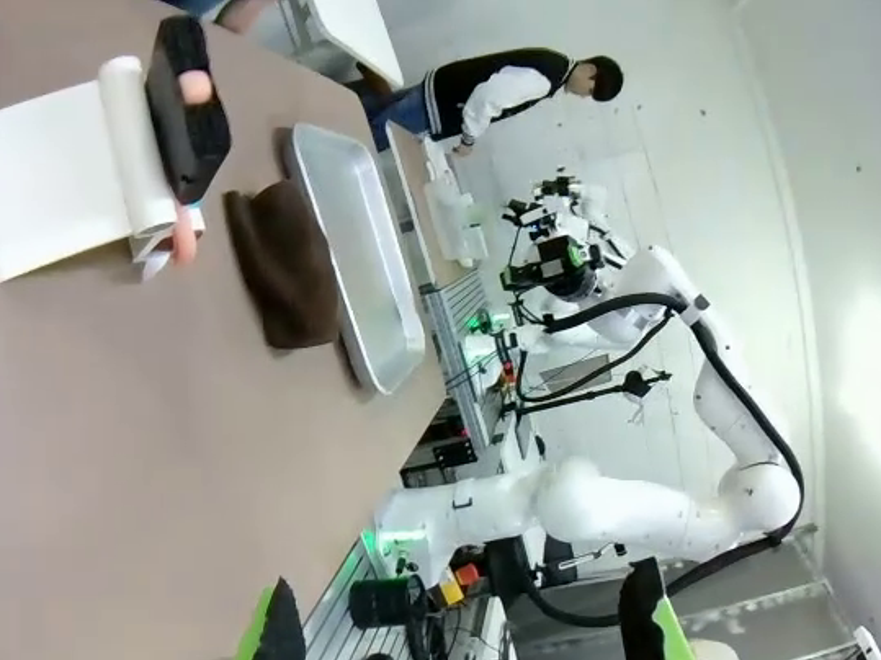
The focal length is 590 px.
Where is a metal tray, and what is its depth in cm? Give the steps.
Location: (334, 167)
Edge pixels: (320, 127), (401, 381)
Size in the image = sqrt((401 - 320)**2 + (381 - 127)**2) = 267 px
Real size ~ 36.3 cm
Depth = focal length * real size / size in the image = 590 * 36.3 / 267 = 80.2 cm
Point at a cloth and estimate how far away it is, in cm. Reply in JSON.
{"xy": [275, 232], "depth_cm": 53.9}
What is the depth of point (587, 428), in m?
3.718
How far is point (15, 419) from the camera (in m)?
0.268
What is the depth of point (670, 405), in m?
3.530
